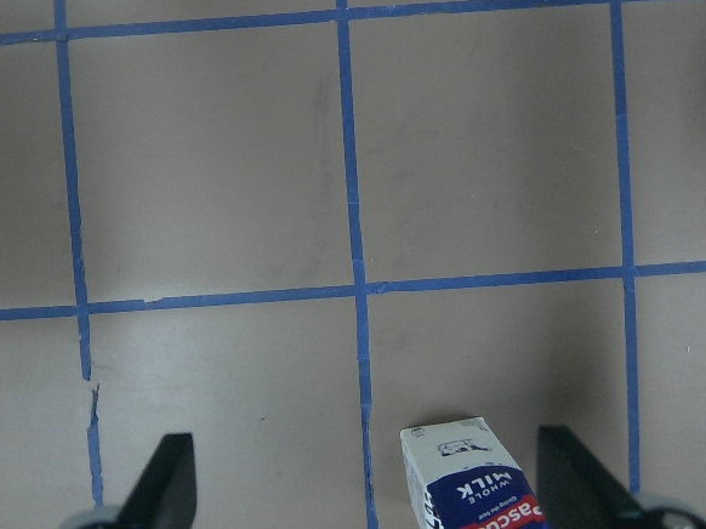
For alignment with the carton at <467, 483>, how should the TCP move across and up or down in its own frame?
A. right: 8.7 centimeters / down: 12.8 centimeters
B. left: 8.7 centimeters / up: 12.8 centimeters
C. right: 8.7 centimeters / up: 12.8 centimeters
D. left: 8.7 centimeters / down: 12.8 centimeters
A.
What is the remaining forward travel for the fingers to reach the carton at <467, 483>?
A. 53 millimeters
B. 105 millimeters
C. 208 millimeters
C.
